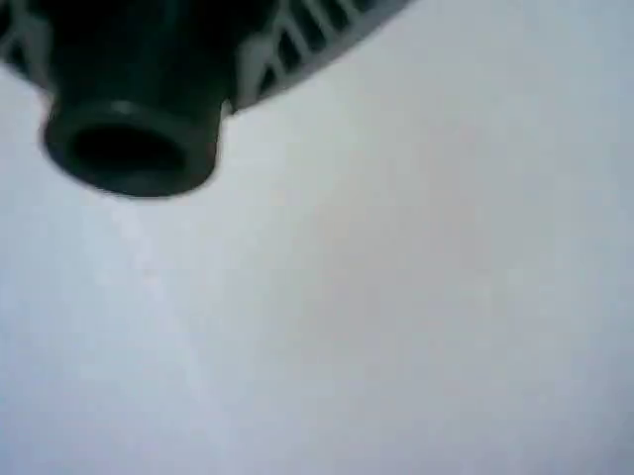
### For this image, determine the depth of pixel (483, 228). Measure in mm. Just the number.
266

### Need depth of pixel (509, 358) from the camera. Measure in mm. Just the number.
261

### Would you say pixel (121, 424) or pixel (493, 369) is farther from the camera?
pixel (121, 424)

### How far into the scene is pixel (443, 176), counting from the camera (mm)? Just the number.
273

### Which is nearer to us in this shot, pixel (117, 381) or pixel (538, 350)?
pixel (538, 350)

